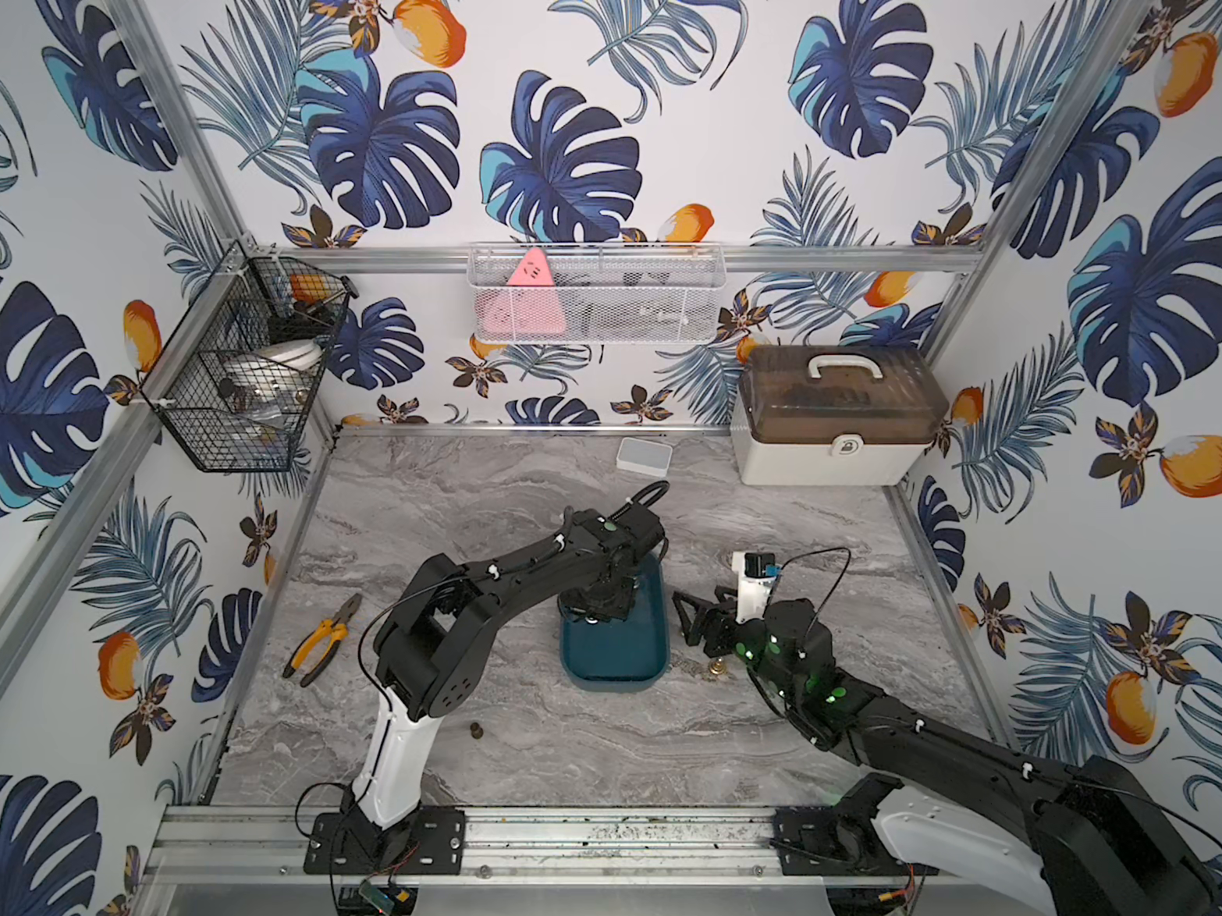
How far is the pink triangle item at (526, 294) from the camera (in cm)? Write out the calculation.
True size ~ 12.2 cm
Edge pixels: (526, 253), (526, 335)
Size in pixels = 335 - 253 = 82 px
Focal length ~ 580 px
Depth = focal length * true size / size in pixels = 580 * 12.2 / 82 = 86.3 cm
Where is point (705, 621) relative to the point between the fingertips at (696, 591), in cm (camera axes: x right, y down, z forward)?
-0.7, 2.3, -9.3
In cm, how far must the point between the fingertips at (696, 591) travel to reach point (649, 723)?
20.9
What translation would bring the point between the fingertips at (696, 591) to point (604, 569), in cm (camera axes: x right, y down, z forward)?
-14.2, -5.5, -17.1
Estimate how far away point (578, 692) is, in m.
0.888
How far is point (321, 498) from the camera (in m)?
1.141
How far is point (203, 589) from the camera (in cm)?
87.1
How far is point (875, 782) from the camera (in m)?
0.690
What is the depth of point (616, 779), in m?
0.814
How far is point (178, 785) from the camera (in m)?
0.815
